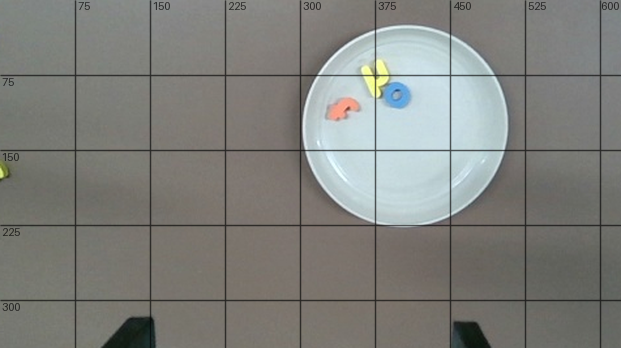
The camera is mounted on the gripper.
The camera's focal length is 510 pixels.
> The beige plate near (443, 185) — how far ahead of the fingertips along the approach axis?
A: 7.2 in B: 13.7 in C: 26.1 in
B: 13.7 in
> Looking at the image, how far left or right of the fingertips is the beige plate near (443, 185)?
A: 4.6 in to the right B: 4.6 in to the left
A: 4.6 in to the right
